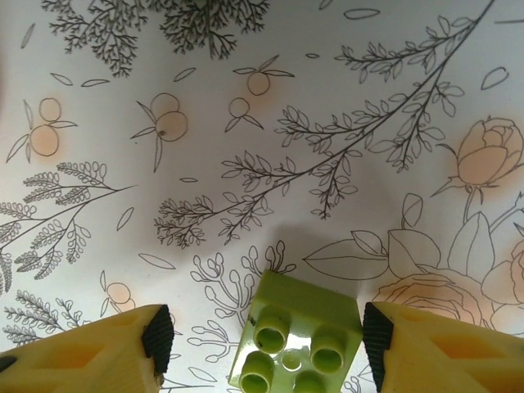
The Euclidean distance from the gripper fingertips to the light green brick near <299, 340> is 1.1 centimetres.
